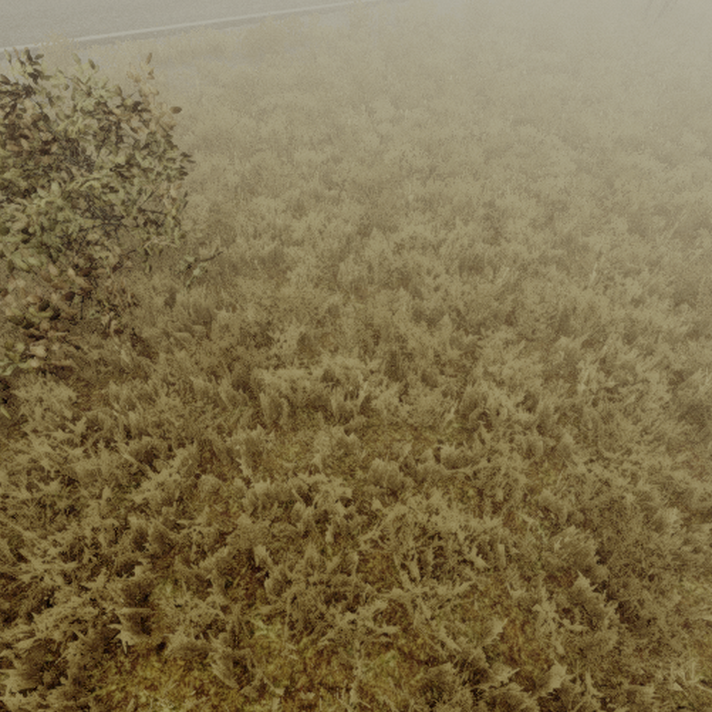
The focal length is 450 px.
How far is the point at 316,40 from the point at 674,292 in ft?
37.4

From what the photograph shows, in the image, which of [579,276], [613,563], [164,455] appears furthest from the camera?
[579,276]

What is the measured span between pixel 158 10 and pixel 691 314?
14.9 meters

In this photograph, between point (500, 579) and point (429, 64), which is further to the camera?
point (429, 64)

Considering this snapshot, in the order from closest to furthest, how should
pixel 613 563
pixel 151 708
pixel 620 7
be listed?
pixel 151 708 → pixel 613 563 → pixel 620 7

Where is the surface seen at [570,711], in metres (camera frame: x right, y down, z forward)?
(1.35, 2.24, 2.69)

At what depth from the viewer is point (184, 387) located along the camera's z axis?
4.64 meters

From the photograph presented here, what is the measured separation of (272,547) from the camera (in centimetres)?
354

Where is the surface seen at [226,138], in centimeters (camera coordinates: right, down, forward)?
(-210, -355, 776)

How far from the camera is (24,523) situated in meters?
3.42

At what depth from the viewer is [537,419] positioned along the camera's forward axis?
431cm

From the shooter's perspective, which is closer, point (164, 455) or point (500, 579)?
point (500, 579)

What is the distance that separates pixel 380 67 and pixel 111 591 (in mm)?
11112

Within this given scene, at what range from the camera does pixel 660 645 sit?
3.07m

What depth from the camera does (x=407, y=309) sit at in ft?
17.1

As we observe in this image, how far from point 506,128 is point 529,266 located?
419 cm

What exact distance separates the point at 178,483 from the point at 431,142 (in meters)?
6.58

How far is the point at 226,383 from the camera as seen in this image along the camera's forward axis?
4.22m

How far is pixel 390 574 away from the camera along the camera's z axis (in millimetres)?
3402

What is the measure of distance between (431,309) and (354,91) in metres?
6.53

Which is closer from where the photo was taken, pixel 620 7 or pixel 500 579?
pixel 500 579

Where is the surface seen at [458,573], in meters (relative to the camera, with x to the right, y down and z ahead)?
(0.80, 1.69, 3.40)

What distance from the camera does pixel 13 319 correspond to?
154 inches
